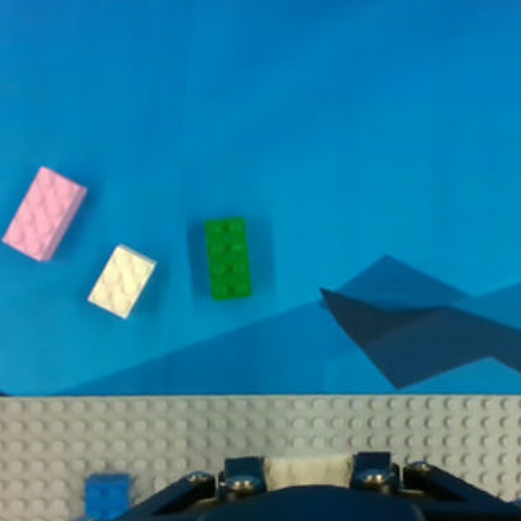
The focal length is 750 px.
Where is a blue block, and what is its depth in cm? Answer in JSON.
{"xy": [107, 488], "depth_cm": 29.3}
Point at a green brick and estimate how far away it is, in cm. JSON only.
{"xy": [227, 230], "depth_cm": 29.2}
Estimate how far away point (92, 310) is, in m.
0.300
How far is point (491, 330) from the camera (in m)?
0.313
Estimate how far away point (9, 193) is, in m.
0.294
